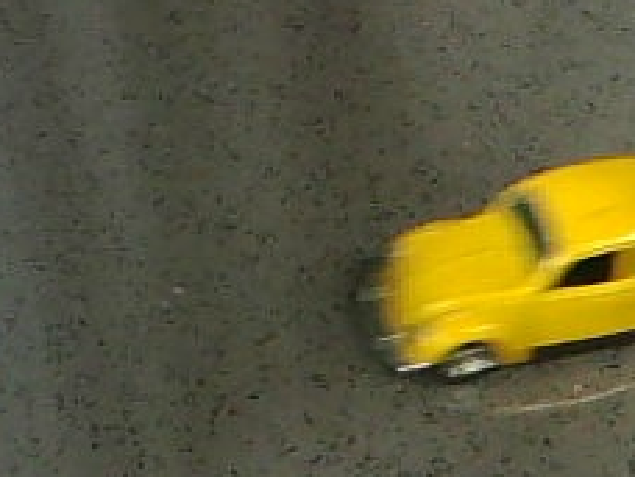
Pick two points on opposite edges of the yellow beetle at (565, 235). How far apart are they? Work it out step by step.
Actual size ≈ 4.6 cm
Endpoints: (552, 171), (587, 338)
Apparent size = sqrt((587 - 552)^2 + (338 - 171)^2) = 171 px
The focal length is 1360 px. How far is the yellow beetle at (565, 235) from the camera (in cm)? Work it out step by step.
Depth = focal length * actual size / apparent size = 1360 * 4.6 / 171 = 36.6 cm
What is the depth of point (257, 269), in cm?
41.7
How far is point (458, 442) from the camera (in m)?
0.37
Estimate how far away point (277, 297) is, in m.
0.41
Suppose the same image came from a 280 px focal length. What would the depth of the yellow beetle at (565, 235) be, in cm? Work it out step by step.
Depth = focal length * actual size / apparent size = 280 * 4.6 / 171 = 7.5 cm
